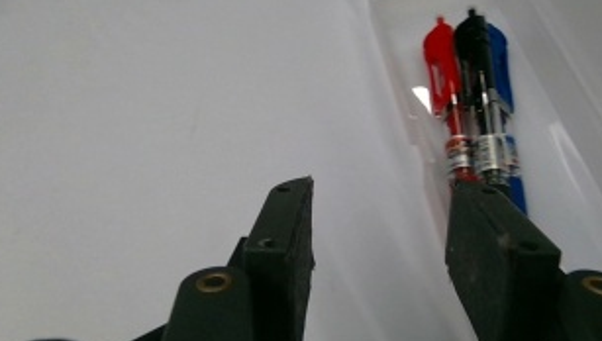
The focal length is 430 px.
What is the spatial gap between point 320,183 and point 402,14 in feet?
0.360

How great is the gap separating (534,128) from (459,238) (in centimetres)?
11.7

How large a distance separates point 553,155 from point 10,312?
0.779 ft

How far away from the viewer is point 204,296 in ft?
0.222

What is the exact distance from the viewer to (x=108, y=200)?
204 mm

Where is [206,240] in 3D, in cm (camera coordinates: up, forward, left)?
(-3.0, 18.5, 3.9)

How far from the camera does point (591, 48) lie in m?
0.194

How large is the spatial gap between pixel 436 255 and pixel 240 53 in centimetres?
14.9

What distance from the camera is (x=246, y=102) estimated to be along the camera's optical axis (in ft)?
0.716

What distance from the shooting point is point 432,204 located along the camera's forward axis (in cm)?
17.3

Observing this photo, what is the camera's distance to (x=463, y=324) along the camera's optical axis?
0.148m

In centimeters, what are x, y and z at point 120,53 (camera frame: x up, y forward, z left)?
(6.7, 25.4, 10.2)

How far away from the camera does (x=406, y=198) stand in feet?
0.579

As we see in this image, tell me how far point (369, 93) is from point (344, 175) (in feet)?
0.154

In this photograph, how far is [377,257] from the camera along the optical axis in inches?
6.55

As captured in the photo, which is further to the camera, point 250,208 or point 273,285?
point 250,208

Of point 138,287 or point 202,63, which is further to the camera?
point 202,63

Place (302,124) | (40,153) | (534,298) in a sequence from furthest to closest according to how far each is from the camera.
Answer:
(40,153) → (302,124) → (534,298)

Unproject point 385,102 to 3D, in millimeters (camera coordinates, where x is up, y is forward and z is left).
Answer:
(32, 203, -41)

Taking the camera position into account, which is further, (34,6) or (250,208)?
(34,6)

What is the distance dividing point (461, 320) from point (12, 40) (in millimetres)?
299

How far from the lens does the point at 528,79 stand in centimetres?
19.4

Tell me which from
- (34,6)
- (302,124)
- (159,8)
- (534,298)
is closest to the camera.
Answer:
(534,298)
